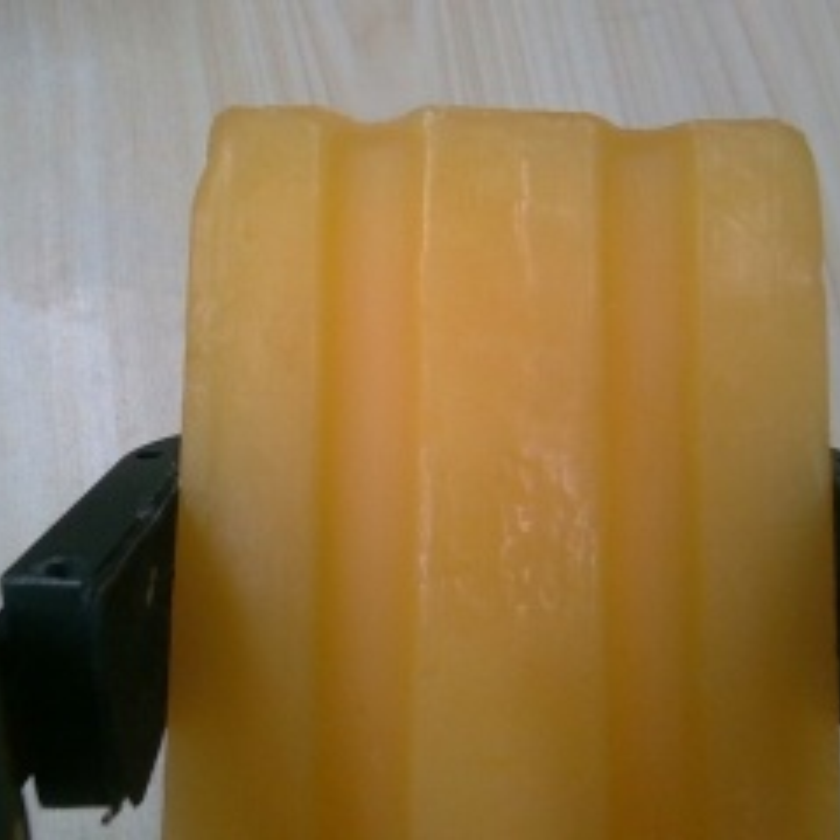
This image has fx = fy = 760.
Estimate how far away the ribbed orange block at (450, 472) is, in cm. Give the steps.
Actual size ≈ 6.6 cm
Endpoints: (183, 472), (831, 472)
Size in pixels = 831 - 183 = 648 px
Depth = focal length × actual size / size in pixels = 760 × 6.6 / 648 = 7.7 cm
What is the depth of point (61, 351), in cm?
22.7
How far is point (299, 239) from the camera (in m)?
0.08
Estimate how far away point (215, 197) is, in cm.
8.0
